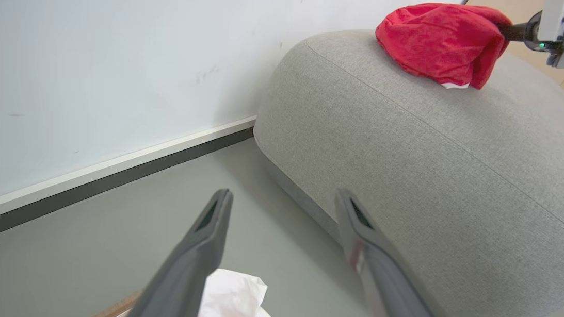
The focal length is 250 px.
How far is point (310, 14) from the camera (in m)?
0.59
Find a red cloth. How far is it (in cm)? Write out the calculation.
Location: (440, 39)
Edges: (375, 32), (503, 51)
Size in the image = sqrt((503 - 375)^2 + (51 - 32)^2) = 129 px
Physical size: about 17.7 cm
Depth = focal length * physical size / size in the image = 250 * 17.7 / 129 = 34.3 cm
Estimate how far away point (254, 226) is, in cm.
50.4
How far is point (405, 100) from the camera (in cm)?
36.3
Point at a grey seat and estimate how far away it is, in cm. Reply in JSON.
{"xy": [466, 166], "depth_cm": 31.0}
